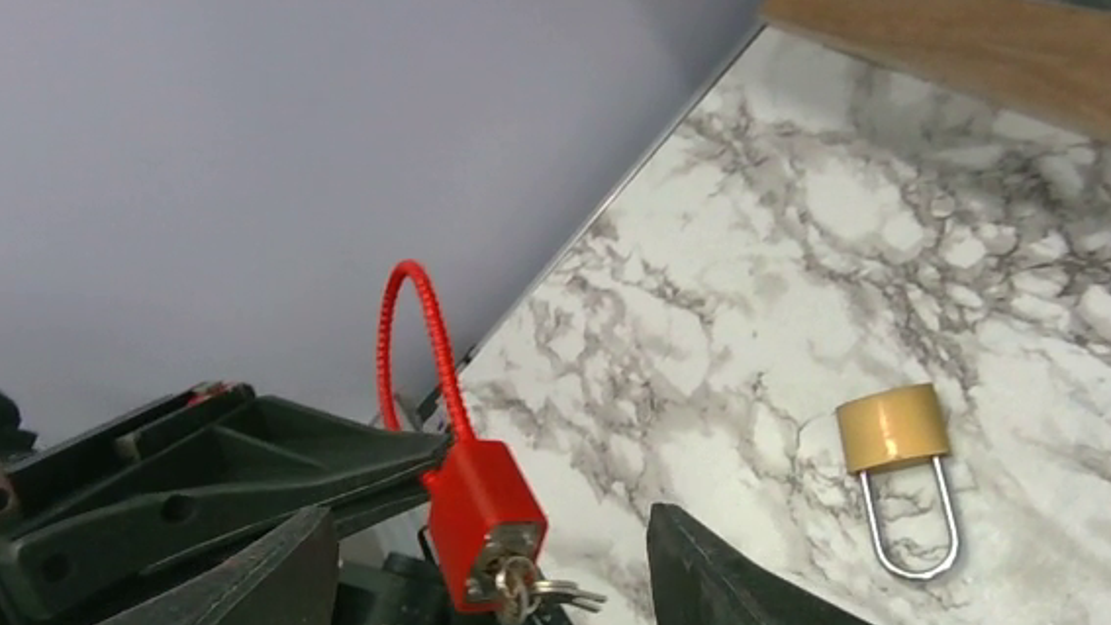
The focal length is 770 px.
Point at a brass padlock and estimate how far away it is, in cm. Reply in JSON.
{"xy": [894, 430], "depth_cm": 45.0}
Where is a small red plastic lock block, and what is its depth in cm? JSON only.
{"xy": [488, 518], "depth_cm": 18.1}
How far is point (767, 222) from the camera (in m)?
0.585
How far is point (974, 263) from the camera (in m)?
0.473
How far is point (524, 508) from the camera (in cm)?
18.6
